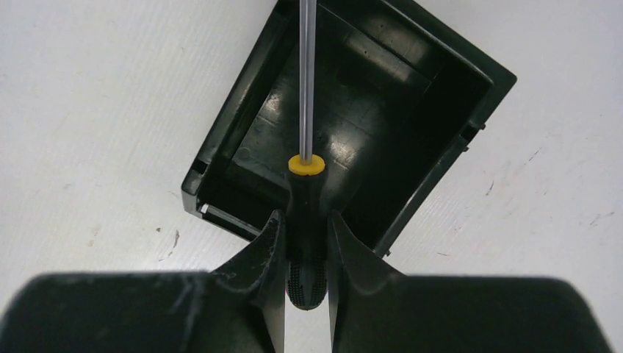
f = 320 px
Taking depth into account, the spot at pixel [425, 33] and the spot at pixel [312, 265] are 13 cm apart.
Compared with the spot at pixel [312, 265], the spot at pixel [236, 193] is farther from the lens by 11 cm.
Checking the spot at pixel [425, 33] against the spot at pixel [331, 18], the one with less depth is the spot at pixel [425, 33].
Given the spot at pixel [506, 144] and the spot at pixel [311, 277], the farther one from the lens is the spot at pixel [506, 144].
The direct distance between the spot at pixel [148, 45] and the spot at pixel [311, 277] works out to 20 cm.
The distance from the camera to the spot at pixel [148, 45] comes out to 22 cm.
